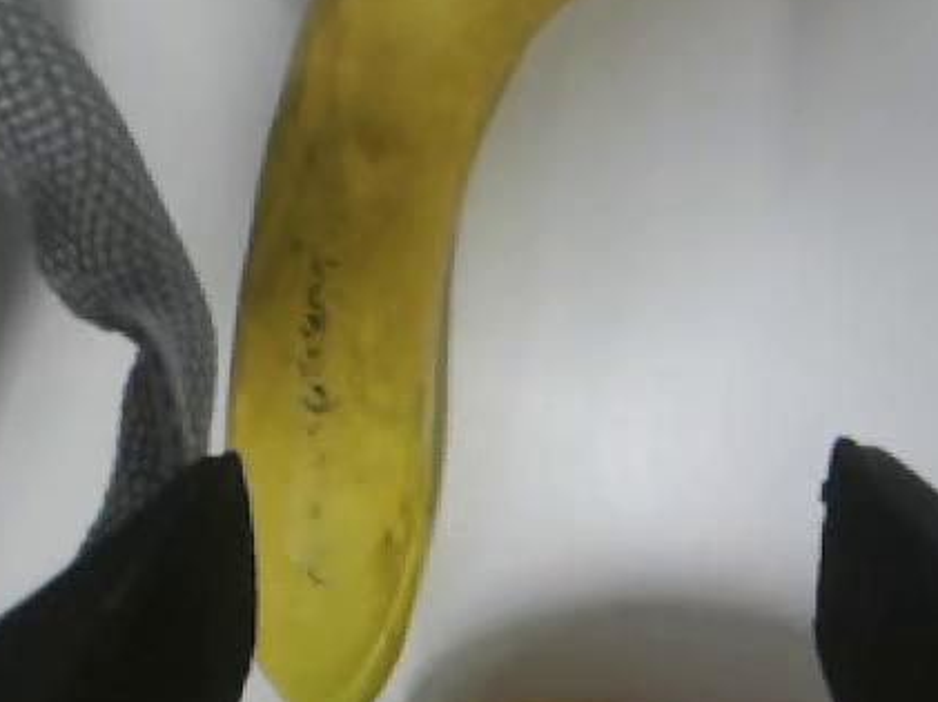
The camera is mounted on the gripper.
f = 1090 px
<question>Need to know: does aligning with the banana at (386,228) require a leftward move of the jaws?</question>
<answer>Yes</answer>
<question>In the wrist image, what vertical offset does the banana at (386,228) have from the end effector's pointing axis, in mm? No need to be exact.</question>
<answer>13 mm up in the wrist view.</answer>
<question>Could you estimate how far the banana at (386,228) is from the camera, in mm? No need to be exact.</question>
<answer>Roughly 171 mm.</answer>
